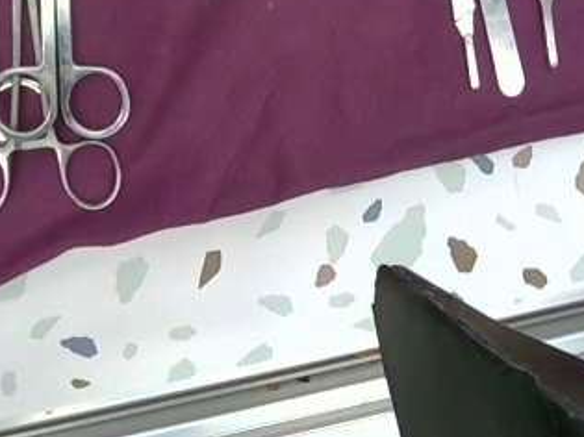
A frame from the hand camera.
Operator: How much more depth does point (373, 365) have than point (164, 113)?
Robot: 64 mm.
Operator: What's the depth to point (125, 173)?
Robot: 285 mm.
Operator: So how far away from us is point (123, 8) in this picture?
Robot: 268 mm.
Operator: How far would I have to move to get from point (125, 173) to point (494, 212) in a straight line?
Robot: 165 mm.
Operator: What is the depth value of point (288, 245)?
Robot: 318 mm.
